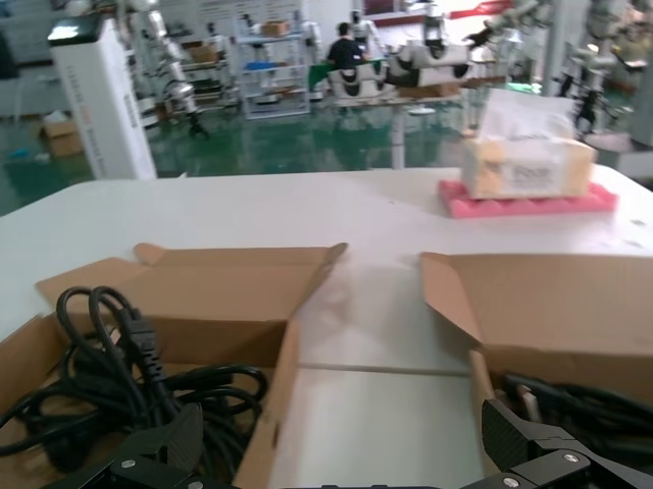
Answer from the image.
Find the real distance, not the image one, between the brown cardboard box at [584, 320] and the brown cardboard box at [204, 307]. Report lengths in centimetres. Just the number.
32.8
